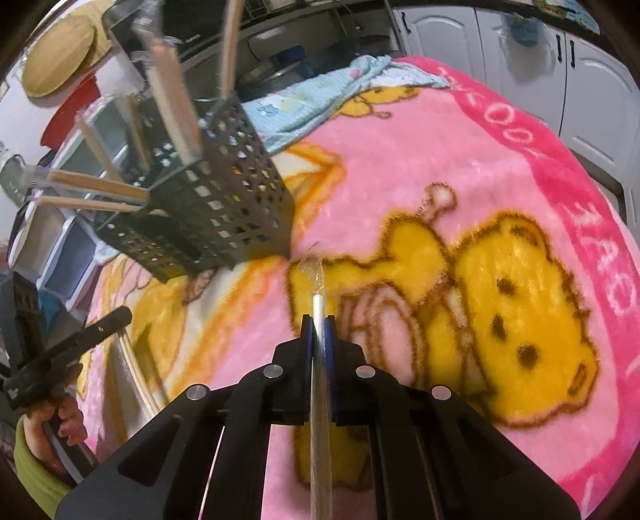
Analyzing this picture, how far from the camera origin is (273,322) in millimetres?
171

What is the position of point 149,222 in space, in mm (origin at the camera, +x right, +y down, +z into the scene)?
(-138, -33, 165)

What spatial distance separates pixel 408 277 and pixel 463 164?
0.122m

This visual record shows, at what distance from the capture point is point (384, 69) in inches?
13.74

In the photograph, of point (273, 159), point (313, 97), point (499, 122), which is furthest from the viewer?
point (313, 97)

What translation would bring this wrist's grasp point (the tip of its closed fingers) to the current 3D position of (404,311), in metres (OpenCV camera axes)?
(0.052, -0.006, 0.012)

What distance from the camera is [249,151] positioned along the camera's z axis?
159 mm

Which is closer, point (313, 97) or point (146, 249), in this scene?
point (146, 249)

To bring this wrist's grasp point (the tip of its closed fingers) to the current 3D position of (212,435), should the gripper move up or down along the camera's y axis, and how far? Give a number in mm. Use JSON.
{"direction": "down", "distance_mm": 17}

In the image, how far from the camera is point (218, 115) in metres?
0.123

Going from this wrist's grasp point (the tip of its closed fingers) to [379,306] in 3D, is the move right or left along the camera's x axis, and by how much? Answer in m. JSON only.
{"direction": "right", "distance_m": 0.037}

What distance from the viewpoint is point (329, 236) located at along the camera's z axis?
0.628ft

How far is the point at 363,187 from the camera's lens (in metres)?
0.206

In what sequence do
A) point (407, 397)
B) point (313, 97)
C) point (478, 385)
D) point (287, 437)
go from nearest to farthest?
point (407, 397) < point (478, 385) < point (287, 437) < point (313, 97)

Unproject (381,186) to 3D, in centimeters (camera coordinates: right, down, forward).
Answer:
(5.5, -6.5, 19.8)

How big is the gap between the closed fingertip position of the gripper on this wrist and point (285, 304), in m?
0.053

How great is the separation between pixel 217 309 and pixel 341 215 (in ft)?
0.433

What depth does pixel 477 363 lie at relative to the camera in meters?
0.108

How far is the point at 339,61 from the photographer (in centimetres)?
93.0

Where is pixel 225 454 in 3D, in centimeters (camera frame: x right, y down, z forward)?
(-2.3, 4.7, 4.3)

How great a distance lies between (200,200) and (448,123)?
0.259 meters

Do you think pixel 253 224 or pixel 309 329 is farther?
pixel 253 224

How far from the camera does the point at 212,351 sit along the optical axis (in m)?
0.177

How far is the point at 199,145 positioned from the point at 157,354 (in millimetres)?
204

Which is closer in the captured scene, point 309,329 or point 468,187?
point 309,329

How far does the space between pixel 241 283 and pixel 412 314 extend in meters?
0.138

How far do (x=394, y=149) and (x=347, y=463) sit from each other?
261 mm
